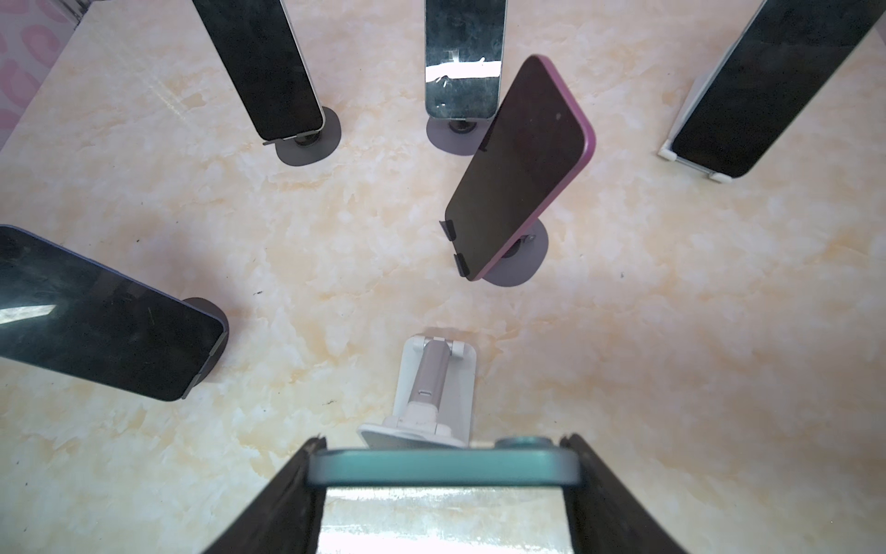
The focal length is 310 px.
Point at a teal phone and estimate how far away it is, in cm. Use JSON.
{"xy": [443, 467], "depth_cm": 6.9}
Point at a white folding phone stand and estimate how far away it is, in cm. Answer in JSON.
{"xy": [432, 383], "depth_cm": 21.9}
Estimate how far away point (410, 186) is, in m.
0.344
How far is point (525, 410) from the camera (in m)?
0.259
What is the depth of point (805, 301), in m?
0.267
